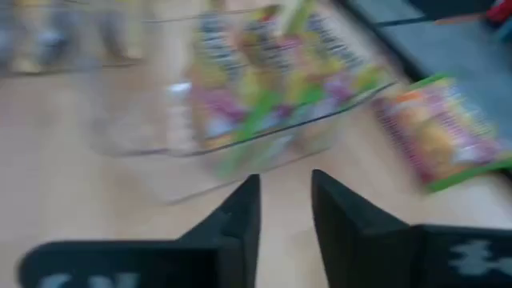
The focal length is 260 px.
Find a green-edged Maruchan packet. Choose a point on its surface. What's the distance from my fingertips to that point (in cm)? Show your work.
Where the fingertips would meet: at (280, 189), depth ~ 10.9 cm
Green-edged Maruchan packet: at (445, 135), depth ~ 29.5 cm
Ahead = object depth - fingertip depth = 29.5 - 10.9 = 18.6 cm
Right of the fingertips ~ 20.6 cm
Down from the fingertips ~ -2.9 cm
Straight-line distance = sqrt(ahead**2 + right**2 + down**2) = sqrt(18.6**2 + 20.6**2 + (-2.9)**2) = 27.9 cm
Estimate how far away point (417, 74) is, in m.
0.394
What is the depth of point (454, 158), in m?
0.286
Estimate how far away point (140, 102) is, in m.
0.303
